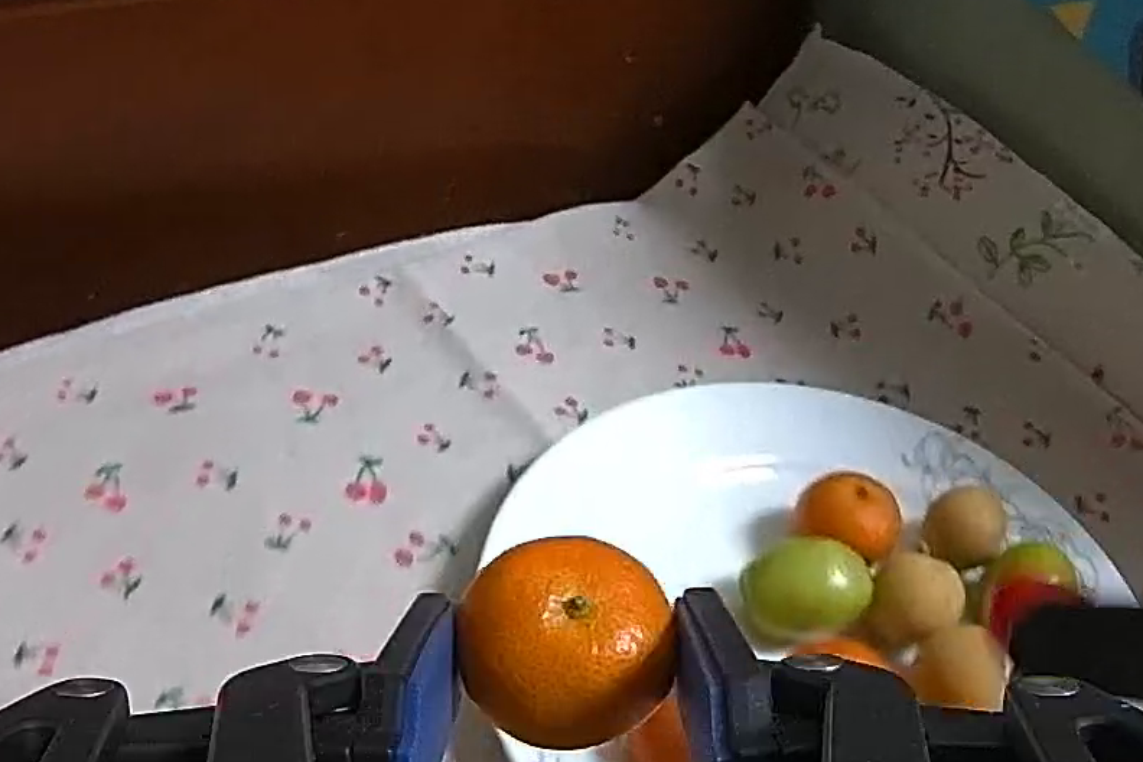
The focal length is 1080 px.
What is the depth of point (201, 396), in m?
0.324
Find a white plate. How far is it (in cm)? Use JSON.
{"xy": [660, 469], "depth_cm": 32.4}
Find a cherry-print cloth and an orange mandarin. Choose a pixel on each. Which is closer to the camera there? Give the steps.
Cherry-print cloth: pixel (65, 487), depth ≈ 28.5 cm
Orange mandarin: pixel (565, 640), depth ≈ 13.8 cm
Compare the depths: 13.8 < 28.5
Answer: orange mandarin
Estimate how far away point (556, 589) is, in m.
0.142
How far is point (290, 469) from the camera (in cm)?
30.9
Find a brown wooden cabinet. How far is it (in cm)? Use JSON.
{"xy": [224, 22], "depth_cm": 33.6}
